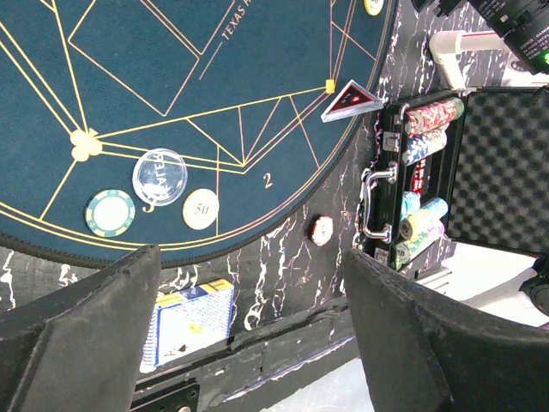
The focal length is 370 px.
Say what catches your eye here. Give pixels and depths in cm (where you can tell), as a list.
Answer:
- case (499, 163): 68.1 cm
- clear disc (159, 176)
- green chip (110, 212): 29.2 cm

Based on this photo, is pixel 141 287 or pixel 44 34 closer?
pixel 141 287

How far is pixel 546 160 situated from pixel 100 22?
70.0 cm

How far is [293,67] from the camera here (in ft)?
1.31

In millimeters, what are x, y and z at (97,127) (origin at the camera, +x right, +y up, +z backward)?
(-133, 59, -271)

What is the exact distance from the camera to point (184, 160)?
1.089 ft

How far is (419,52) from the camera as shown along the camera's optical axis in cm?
59.3

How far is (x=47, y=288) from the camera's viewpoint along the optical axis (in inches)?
10.98

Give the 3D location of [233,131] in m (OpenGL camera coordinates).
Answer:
(-0.040, 0.073, -0.364)

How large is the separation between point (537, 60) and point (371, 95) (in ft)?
0.51

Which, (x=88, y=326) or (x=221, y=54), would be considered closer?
(x=88, y=326)

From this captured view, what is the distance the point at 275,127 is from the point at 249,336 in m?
0.27

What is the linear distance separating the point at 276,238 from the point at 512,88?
484mm

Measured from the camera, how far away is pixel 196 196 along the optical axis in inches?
13.74

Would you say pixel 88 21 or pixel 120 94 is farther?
pixel 120 94

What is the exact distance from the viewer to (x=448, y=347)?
0.232 ft

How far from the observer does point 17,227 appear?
24.9 cm

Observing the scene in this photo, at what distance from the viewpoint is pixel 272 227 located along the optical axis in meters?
0.44
